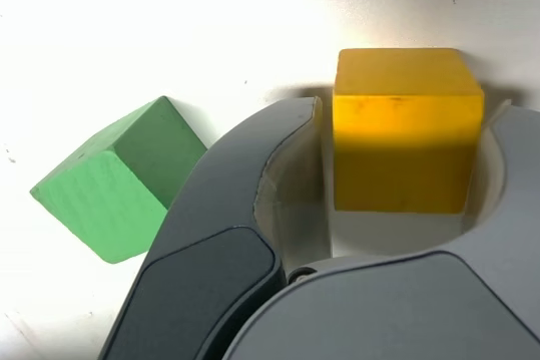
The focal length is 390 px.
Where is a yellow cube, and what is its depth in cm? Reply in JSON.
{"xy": [405, 127], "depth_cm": 10.3}
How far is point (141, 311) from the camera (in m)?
0.063
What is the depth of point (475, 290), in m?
0.056
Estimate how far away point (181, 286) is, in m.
0.066
